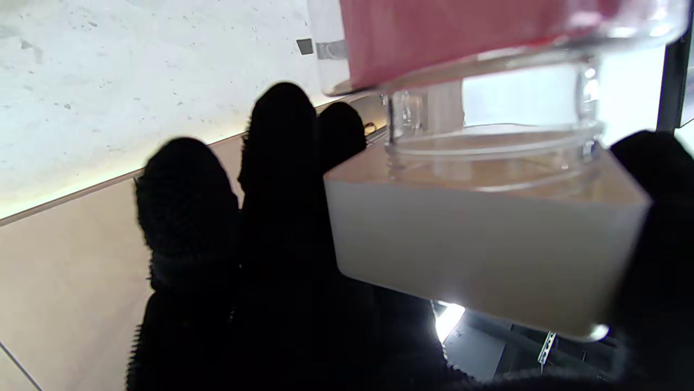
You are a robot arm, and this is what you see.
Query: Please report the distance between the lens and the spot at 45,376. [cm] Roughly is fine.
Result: 40 centimetres
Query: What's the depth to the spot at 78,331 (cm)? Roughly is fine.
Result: 42 centimetres
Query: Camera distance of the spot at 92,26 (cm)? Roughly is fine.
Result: 44 centimetres
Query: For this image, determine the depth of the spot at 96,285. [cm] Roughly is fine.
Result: 44 centimetres
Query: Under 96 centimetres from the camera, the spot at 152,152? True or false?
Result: true
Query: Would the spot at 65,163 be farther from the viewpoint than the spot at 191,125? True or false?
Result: false
